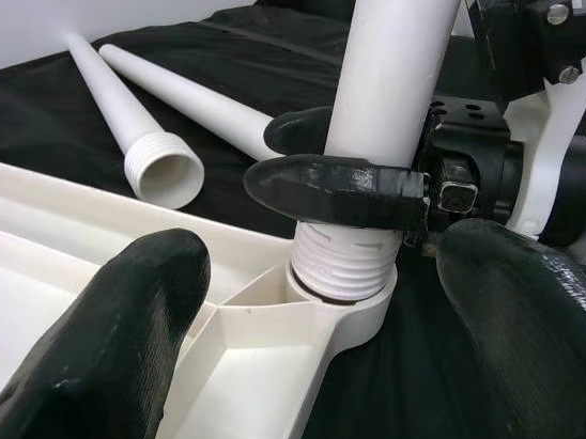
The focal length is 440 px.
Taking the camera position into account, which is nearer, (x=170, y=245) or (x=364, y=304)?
(x=170, y=245)

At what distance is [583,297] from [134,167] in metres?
0.275

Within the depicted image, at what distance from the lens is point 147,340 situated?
0.066m

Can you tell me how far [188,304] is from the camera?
0.285ft

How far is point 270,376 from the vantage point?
196 mm

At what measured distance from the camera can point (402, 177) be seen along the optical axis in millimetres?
159

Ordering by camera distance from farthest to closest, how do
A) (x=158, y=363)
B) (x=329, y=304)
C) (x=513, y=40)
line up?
(x=329, y=304)
(x=513, y=40)
(x=158, y=363)

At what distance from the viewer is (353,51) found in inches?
6.31

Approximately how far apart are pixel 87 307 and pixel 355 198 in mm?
110

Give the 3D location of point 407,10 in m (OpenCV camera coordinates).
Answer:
(0.038, -0.070, 0.144)

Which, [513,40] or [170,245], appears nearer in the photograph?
[170,245]

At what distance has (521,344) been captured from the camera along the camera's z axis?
72mm

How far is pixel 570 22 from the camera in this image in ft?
0.420

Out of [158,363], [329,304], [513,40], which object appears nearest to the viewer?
[158,363]

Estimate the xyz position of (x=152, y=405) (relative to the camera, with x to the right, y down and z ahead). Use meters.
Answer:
(-0.022, 0.029, 0.068)

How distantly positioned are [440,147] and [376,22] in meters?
0.050

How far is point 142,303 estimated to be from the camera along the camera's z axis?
67 mm

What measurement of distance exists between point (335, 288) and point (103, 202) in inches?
5.97

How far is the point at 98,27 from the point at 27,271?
448 millimetres

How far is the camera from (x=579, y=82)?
5.38 inches

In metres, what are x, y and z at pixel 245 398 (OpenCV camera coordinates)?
(-0.020, 0.077, 0.187)

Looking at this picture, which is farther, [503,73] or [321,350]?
[321,350]

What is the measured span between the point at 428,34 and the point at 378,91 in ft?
0.081
